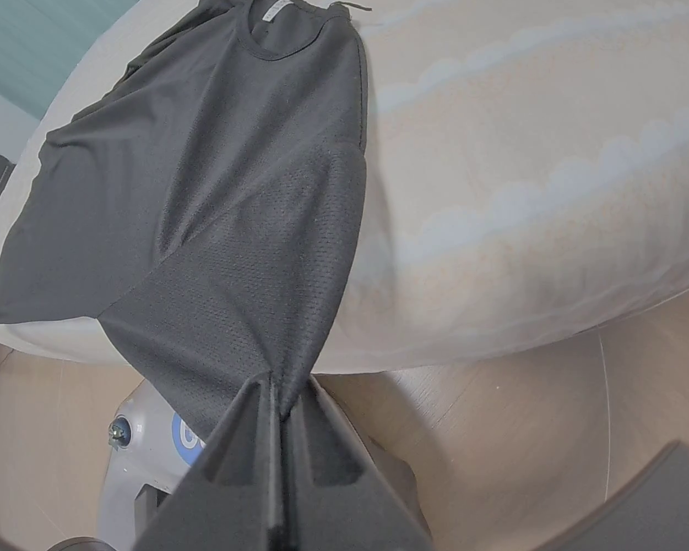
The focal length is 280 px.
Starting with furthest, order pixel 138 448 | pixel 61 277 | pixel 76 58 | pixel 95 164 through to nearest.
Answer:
1. pixel 76 58
2. pixel 138 448
3. pixel 95 164
4. pixel 61 277

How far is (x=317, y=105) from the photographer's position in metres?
0.142

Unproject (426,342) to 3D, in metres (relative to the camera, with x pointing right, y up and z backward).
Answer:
(0.038, -0.031, -0.136)

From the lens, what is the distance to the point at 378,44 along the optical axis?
0.478 feet

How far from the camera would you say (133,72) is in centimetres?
24.6

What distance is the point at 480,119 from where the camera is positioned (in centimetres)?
11.5

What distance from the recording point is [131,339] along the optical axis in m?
0.130

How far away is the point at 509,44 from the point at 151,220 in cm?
25.3

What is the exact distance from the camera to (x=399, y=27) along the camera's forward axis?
0.144 m

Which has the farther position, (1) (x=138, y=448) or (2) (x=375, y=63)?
(1) (x=138, y=448)

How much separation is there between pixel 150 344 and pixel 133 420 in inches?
13.11

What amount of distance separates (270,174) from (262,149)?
27mm

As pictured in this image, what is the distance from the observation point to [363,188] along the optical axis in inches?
4.63

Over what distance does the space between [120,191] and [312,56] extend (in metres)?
0.199

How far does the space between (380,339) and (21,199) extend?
0.770m

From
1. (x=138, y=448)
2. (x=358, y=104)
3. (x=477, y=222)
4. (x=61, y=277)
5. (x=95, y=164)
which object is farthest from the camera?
(x=138, y=448)

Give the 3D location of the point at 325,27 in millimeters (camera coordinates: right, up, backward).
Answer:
(-4, 167, -151)

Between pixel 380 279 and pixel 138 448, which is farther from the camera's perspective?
pixel 138 448

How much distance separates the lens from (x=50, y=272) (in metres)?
0.203

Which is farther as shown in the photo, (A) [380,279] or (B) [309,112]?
(B) [309,112]

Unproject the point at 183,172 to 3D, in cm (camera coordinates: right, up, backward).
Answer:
(-10.2, 6.5, -15.5)

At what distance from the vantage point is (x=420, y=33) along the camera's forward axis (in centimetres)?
13.8

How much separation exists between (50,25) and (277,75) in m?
2.247
